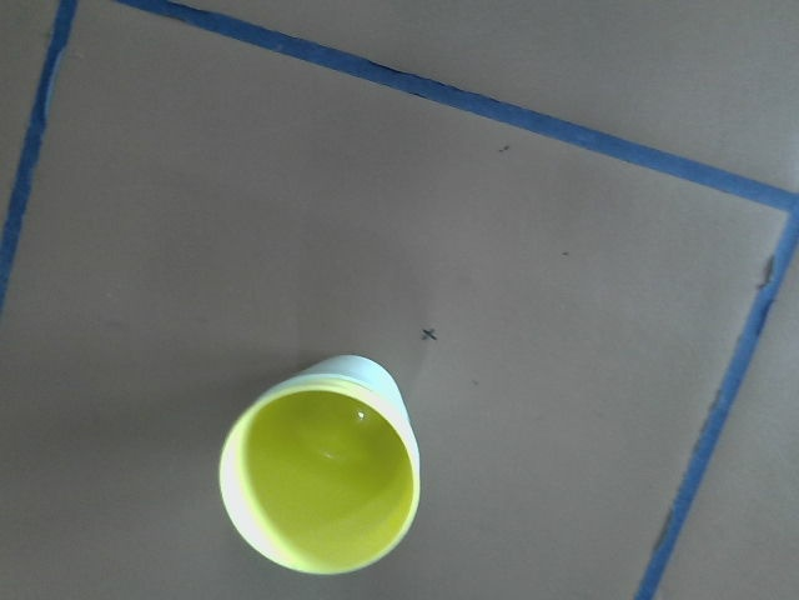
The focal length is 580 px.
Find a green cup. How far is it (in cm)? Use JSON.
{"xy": [320, 461], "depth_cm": 30.8}
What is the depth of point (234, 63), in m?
0.301
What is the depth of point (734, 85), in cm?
29.5
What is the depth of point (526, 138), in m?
0.301
